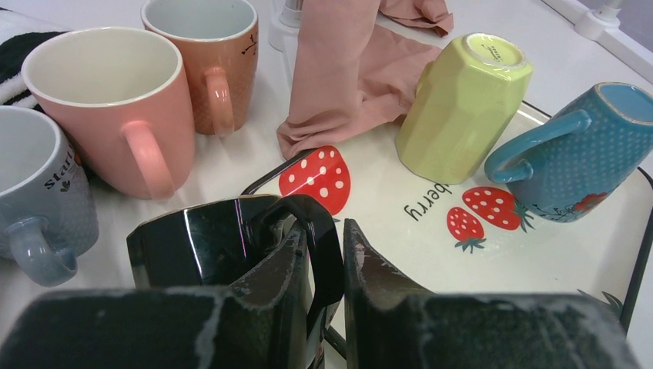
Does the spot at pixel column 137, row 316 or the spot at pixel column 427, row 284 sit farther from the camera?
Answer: spot at pixel column 427, row 284
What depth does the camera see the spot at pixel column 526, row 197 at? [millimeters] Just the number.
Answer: 298
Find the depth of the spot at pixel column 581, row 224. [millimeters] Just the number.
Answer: 301
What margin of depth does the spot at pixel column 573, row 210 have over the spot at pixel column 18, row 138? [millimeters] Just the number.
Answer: 96
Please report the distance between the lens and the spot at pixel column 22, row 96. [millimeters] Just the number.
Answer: 224
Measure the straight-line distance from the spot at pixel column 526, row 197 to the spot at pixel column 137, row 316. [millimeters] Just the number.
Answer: 329
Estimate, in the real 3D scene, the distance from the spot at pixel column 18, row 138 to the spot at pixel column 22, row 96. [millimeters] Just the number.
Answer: 60
